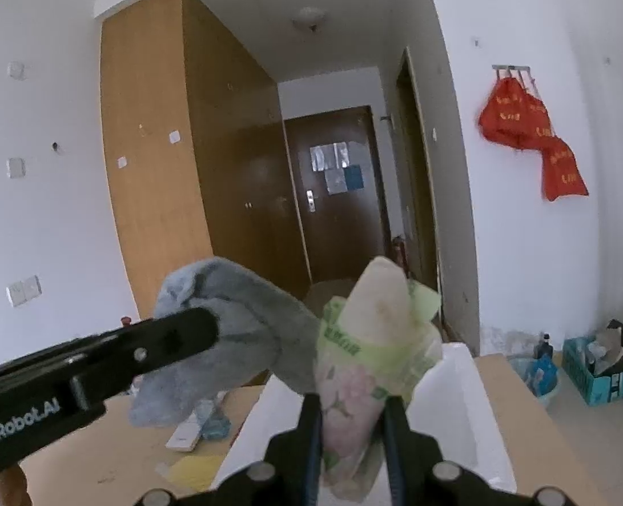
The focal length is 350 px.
In camera coordinates, the surface at <115, 204> has a depth of 1.7 meters.
From the viewpoint of this photo, the surface at <354, 469> is 0.1 meters away.
Of the surface at <561, 384> and the surface at <145, 165>, the one sitting further away is the surface at <145, 165>.
The distance from the camera to the surface at <504, 205> exceeds that to the surface at <541, 497> by 1.3 meters.
The image puts the surface at <337, 140> at a depth of 3.9 meters.
